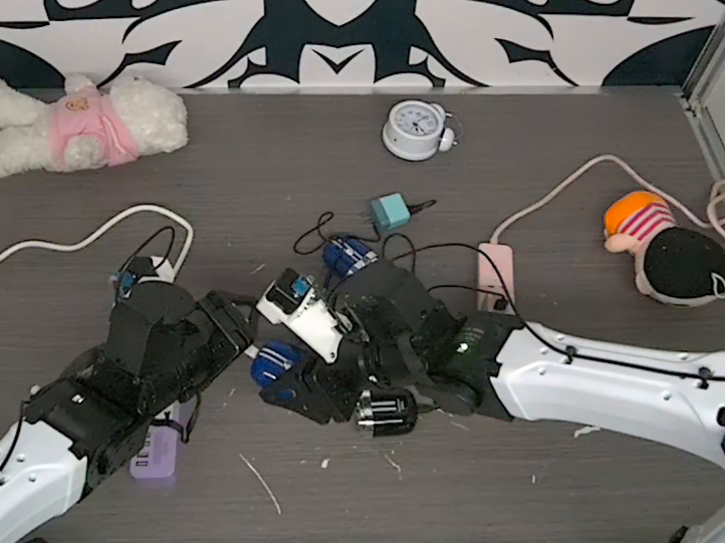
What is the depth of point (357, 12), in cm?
115.3
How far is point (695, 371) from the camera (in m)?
0.506
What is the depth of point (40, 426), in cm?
57.8
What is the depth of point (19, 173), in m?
1.042
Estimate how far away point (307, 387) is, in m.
0.726
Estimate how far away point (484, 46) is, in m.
1.208
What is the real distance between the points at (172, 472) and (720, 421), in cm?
56.6
